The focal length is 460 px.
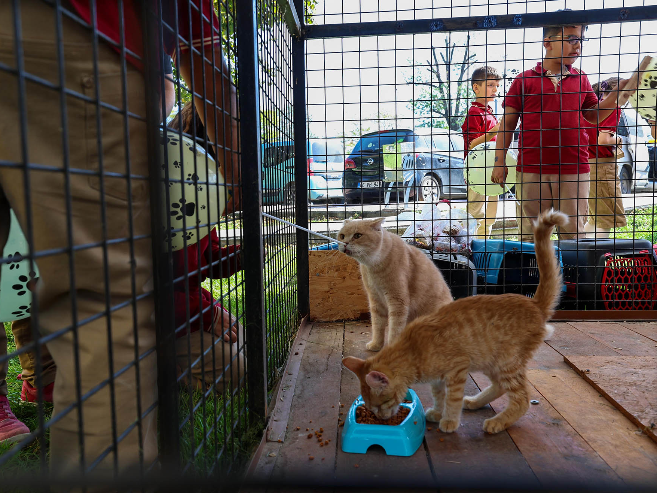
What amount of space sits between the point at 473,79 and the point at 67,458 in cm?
397

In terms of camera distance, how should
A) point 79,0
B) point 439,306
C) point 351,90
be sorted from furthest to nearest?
1. point 351,90
2. point 439,306
3. point 79,0

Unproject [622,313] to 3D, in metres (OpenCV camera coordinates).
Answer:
(2.25, 0.51, 3.55)

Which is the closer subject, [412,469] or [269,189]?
[412,469]

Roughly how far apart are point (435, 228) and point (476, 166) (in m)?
0.80

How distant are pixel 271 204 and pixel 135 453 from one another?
1.34m

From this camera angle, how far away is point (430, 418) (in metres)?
2.10

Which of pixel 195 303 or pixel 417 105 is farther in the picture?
pixel 417 105

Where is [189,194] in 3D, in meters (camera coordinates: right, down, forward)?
(-0.38, -0.14, 1.28)

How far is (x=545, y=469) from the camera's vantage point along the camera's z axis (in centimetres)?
165

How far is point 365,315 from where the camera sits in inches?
147

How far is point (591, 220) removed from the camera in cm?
444

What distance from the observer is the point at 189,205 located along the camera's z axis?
1285mm

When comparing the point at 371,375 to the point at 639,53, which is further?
the point at 639,53

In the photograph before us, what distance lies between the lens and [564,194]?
3.82 metres

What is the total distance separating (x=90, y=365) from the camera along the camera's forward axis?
3.33 ft

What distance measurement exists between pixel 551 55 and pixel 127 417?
13.0 ft

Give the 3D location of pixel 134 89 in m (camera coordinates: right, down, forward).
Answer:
(-0.45, -0.36, 1.07)

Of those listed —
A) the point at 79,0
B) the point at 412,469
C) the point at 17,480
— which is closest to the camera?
the point at 17,480

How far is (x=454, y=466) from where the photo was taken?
1.68m

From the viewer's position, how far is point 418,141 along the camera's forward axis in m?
6.49

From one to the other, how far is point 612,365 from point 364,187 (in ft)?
6.86

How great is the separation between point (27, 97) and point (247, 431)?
4.64 feet
